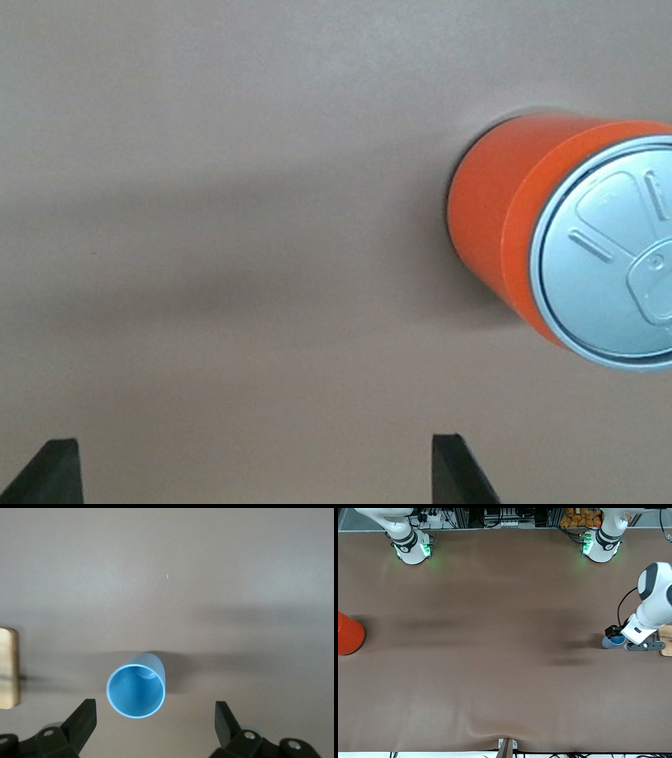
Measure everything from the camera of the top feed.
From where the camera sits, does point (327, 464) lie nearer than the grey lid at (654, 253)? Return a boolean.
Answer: False
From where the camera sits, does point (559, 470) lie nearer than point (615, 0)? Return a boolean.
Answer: False
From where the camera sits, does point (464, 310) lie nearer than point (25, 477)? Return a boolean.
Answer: False
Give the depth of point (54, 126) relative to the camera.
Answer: Approx. 56.4 cm
